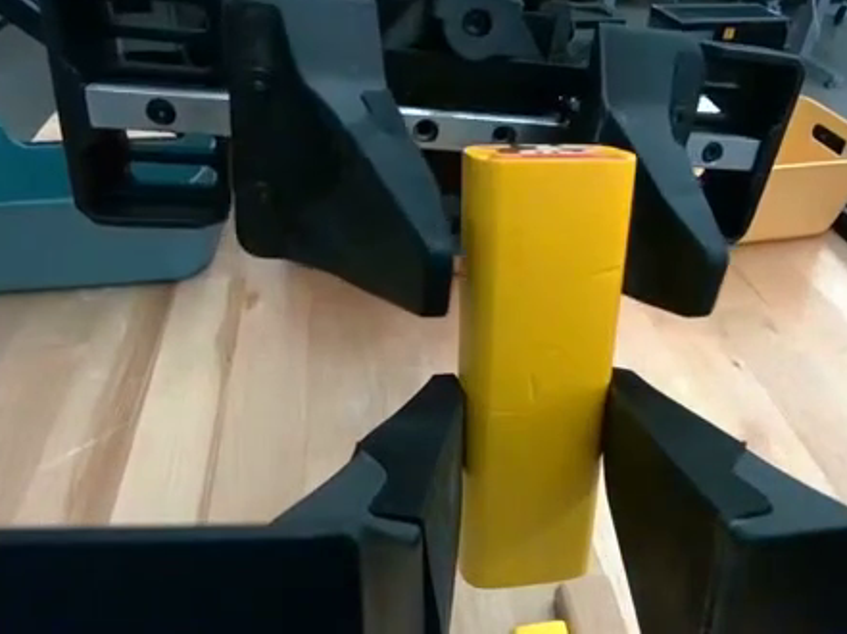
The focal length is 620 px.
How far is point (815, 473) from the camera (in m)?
0.340
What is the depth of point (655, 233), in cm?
10.5
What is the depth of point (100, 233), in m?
0.401
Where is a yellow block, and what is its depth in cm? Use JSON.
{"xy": [546, 193], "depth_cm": 8.5}
